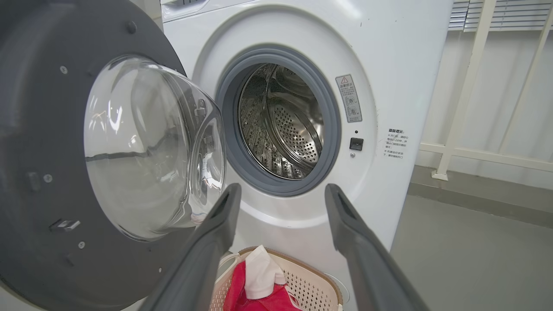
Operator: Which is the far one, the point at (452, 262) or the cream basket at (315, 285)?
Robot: The point at (452, 262), it's more distant.
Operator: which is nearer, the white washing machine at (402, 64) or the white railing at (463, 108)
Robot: The white washing machine is closer to the camera.
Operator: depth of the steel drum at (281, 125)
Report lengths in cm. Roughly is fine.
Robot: 84 cm or so.
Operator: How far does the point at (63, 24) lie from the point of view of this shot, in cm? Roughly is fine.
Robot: It's about 19 cm away.
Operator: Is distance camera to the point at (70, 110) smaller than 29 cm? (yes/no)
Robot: Yes.
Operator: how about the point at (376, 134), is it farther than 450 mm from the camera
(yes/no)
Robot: No.
